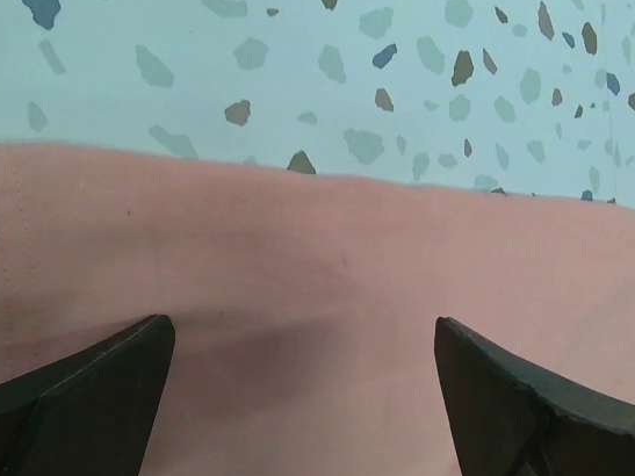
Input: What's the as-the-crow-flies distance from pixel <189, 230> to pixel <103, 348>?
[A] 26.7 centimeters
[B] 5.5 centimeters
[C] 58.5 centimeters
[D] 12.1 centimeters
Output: [B] 5.5 centimeters
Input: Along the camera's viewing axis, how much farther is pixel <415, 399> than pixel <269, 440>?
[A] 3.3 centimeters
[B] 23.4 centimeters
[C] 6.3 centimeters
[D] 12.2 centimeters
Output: [A] 3.3 centimeters
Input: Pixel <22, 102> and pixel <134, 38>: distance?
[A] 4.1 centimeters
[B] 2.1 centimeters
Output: [A] 4.1 centimeters
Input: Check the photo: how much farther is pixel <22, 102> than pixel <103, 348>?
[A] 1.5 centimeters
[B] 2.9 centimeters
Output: [B] 2.9 centimeters
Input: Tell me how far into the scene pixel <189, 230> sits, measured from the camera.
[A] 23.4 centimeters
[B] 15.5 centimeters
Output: [B] 15.5 centimeters
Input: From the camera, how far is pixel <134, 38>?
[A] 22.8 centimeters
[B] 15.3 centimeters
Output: [B] 15.3 centimeters
